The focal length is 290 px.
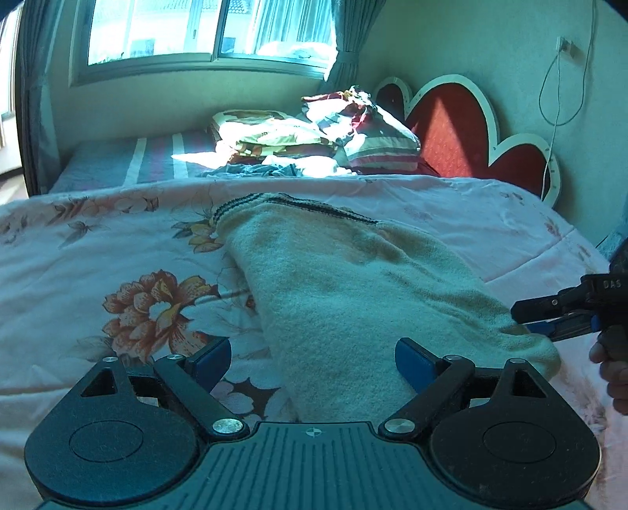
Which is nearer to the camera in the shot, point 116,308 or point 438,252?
point 116,308

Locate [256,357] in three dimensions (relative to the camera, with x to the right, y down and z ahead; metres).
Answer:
(-0.042, 0.063, 0.205)

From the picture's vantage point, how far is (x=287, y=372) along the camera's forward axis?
0.171 meters

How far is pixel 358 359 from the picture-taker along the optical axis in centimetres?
16.5

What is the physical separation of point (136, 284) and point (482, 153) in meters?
1.560

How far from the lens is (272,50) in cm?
154.5

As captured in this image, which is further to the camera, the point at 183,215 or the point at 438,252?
the point at 183,215

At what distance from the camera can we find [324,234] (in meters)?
0.274

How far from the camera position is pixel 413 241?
0.971 ft

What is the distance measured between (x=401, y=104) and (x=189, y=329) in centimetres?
194.3

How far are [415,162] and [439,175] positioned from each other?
0.684 ft

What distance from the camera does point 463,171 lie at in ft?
4.475

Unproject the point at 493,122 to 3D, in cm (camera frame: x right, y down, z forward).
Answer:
(89.3, -73.8, 111.8)

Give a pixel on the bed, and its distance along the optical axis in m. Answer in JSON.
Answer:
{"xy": [97, 243], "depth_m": 0.259}

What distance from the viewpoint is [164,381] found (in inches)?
3.07

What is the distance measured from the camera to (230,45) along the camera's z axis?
4.511 feet

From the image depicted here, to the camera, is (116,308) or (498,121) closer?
(116,308)

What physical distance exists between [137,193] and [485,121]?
1529 mm
